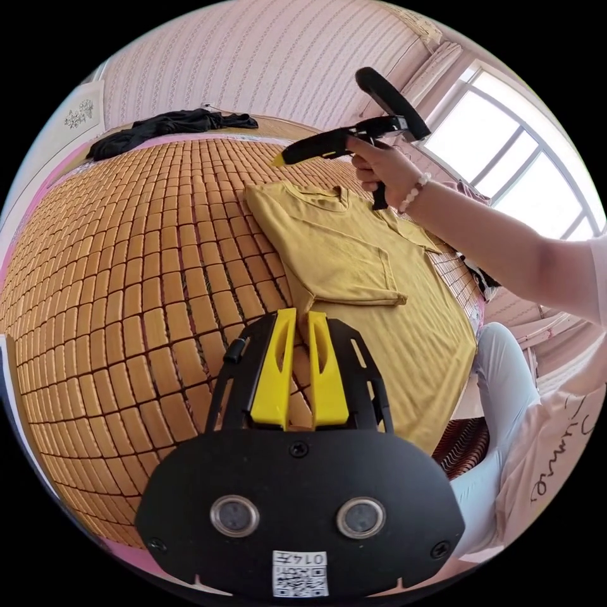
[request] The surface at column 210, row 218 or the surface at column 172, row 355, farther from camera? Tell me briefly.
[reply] It would be the surface at column 210, row 218.
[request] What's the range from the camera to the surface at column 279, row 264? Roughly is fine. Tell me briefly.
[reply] About 0.25 m from the camera.
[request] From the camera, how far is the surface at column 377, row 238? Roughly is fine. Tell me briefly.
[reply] Roughly 0.41 m.
